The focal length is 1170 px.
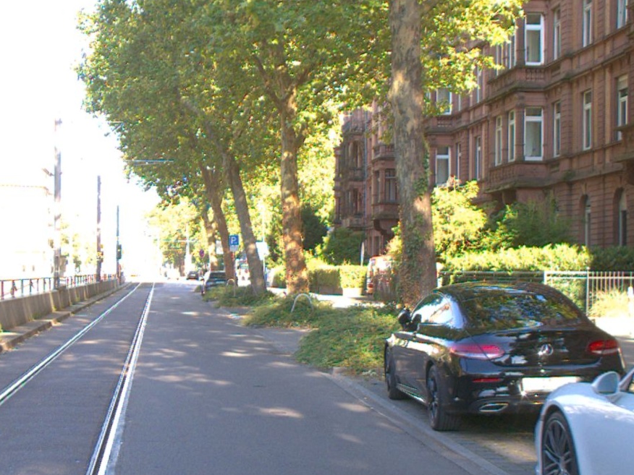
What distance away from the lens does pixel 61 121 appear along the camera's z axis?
4177cm

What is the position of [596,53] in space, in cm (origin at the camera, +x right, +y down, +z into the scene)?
(1028, -650, 4488)

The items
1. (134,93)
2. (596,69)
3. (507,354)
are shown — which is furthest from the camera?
(134,93)

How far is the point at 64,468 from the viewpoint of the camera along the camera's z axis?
9.06 metres

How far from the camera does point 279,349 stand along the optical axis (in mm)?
23978

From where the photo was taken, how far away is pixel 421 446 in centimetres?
1069

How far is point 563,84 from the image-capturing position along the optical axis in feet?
156

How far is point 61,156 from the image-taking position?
4185 cm

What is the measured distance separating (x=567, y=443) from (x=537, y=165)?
42.6 m

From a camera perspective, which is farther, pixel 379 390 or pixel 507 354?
pixel 379 390

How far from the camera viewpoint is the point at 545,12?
49.8 m

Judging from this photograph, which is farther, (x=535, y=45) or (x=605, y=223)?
(x=535, y=45)

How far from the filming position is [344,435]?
11.3 m

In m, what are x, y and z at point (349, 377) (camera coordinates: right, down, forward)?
(0.47, 1.94, 17.05)

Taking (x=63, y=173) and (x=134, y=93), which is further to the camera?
(x=134, y=93)

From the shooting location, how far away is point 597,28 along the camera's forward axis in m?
44.6

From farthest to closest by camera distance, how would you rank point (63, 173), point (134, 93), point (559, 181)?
point (134, 93)
point (559, 181)
point (63, 173)

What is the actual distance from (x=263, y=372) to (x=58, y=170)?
25.8m

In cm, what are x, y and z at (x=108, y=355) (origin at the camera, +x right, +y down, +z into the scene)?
(-373, 202, 2075)

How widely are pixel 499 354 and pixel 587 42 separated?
37.7 meters

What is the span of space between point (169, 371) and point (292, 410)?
5017 millimetres

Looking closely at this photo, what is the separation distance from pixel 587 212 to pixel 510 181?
15.1 ft

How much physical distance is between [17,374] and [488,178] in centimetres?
3839
